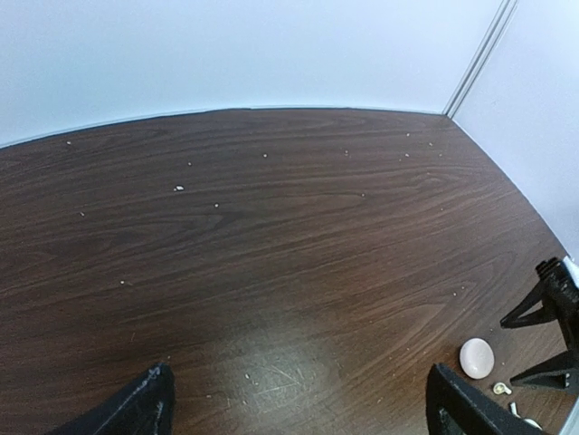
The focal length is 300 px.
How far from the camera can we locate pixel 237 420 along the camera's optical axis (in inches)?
8.66

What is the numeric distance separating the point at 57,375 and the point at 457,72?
99.3 centimetres

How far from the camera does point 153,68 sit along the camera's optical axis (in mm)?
398

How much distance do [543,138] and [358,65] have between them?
0.51 meters

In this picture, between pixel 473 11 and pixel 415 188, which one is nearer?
pixel 415 188

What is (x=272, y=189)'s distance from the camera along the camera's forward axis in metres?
0.40

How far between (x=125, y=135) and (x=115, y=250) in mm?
211

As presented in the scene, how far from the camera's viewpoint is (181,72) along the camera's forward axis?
42.6 centimetres

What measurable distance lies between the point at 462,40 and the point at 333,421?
844 millimetres

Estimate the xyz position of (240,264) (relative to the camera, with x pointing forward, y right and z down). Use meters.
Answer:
(0.318, -0.060, 0.040)

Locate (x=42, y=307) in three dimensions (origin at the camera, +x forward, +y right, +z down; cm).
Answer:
(22.4, -25.4, 8.1)

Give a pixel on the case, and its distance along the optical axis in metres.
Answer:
(476, 357), 0.287 metres

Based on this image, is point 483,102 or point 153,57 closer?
point 153,57

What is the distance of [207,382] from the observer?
0.767 ft

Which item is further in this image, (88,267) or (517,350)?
(517,350)

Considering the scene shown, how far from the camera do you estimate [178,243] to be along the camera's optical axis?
1.031 feet

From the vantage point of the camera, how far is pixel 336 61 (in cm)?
53.6

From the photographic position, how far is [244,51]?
44.7 centimetres
